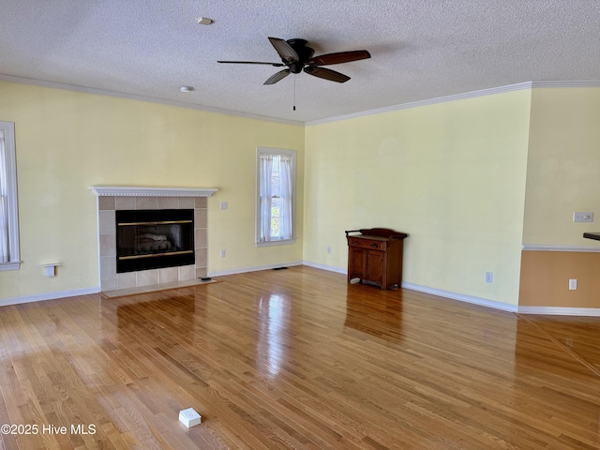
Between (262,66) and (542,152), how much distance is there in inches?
128

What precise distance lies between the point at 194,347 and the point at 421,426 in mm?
2030

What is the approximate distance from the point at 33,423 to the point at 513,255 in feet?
15.8

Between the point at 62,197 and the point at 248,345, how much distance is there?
3198 mm

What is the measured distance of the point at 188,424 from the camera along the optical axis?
2383mm

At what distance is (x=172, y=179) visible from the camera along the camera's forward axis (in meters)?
5.97

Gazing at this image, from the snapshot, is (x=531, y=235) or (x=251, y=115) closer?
(x=531, y=235)

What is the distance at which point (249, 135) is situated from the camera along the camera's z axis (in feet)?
22.2

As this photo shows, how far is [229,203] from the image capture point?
21.7 ft

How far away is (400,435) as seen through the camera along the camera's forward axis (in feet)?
7.68

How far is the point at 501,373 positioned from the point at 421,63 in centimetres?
288

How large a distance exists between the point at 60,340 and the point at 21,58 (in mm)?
2746

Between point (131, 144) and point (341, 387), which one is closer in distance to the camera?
point (341, 387)

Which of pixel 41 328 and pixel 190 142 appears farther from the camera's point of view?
pixel 190 142

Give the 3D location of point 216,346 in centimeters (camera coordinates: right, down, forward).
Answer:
(-75, 108, 362)

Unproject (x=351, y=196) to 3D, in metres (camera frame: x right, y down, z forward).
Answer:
(0.85, -0.47, 6.75)

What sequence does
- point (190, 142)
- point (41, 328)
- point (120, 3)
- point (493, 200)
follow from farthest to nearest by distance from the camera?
point (190, 142), point (493, 200), point (41, 328), point (120, 3)

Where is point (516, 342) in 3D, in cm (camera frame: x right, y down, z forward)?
(203, 110, 381)

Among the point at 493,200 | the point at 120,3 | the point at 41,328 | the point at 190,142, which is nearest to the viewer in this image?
the point at 120,3

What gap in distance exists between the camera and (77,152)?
5129 mm

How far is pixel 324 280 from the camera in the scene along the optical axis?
20.9 ft

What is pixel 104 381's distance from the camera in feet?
9.62

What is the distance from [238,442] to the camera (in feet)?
7.41
